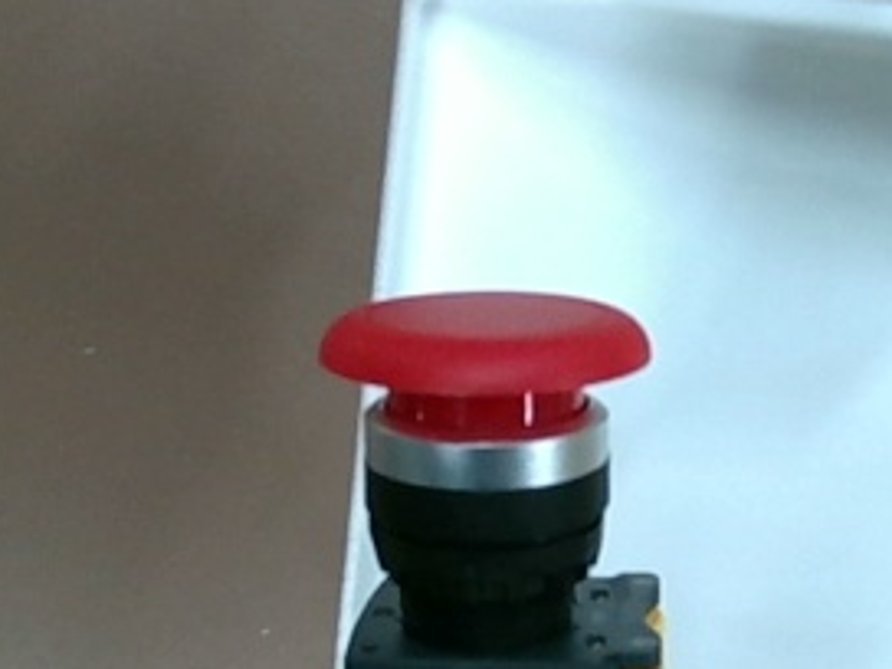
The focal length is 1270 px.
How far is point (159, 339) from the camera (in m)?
0.41
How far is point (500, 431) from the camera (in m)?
0.14
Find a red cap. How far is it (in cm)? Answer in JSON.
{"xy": [480, 368], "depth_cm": 14.2}
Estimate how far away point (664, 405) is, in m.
0.26
